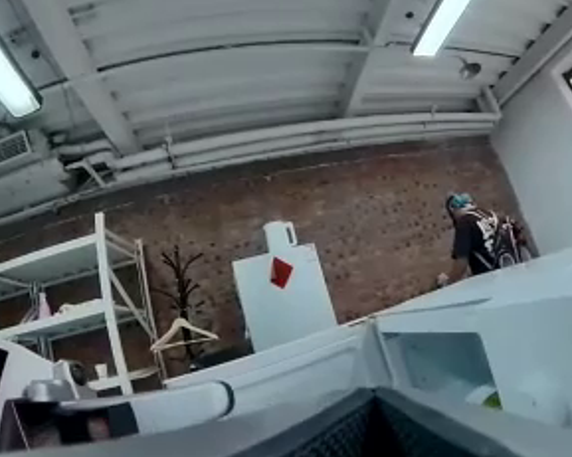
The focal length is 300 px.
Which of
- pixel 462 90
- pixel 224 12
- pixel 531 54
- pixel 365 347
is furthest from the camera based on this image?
pixel 462 90

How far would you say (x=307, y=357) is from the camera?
0.452 meters

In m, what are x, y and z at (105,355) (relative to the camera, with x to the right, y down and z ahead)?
(-1.343, 0.882, 2.053)

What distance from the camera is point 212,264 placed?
2315 millimetres

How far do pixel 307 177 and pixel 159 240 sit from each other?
1.288 meters

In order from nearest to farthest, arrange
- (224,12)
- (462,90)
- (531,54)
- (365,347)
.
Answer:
(365,347), (224,12), (531,54), (462,90)

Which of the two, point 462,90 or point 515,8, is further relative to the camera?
point 462,90

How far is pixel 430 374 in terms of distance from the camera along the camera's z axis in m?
0.466

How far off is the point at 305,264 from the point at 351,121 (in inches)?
48.82

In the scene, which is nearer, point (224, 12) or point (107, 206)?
point (224, 12)

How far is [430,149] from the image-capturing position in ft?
8.924

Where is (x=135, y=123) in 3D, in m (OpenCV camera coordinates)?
(-1.200, -0.799, 2.302)

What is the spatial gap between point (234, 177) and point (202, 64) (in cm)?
91.5

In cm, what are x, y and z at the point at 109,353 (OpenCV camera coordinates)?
(-130.3, 86.3, 204.8)

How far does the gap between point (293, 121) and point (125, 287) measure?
194.2cm

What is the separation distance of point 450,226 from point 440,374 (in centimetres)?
234.6

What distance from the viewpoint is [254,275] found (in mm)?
1743

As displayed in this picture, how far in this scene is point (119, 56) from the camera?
5.590 feet

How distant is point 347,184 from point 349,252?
60.3 cm

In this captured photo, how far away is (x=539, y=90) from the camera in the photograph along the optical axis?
2057 mm

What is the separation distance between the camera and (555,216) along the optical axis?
216.3 cm

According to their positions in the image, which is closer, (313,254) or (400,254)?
(313,254)

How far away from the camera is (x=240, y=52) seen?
1808 mm
